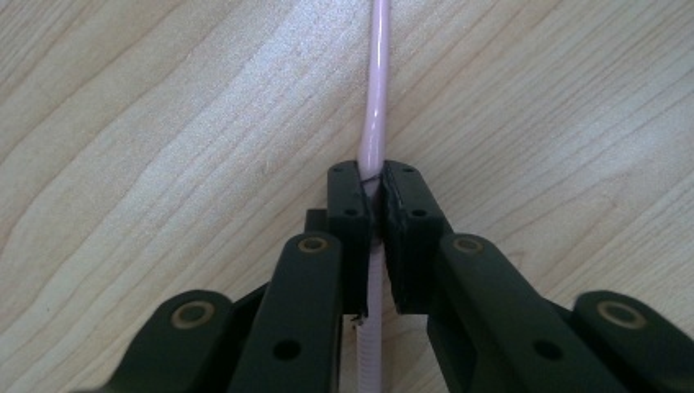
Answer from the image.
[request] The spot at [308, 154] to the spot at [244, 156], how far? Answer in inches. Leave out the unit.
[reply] 0.8
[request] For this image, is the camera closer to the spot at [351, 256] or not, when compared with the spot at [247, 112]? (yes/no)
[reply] yes
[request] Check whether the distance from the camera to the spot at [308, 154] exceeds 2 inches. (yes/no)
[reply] yes
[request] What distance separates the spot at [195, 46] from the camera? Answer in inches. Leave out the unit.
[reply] 4.1
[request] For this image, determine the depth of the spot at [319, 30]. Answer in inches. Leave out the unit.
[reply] 4.0
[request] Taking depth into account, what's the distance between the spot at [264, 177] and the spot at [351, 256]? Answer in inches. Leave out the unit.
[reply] 1.8
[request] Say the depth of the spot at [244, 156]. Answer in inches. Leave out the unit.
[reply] 4.3
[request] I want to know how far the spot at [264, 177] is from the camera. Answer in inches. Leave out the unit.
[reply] 4.4
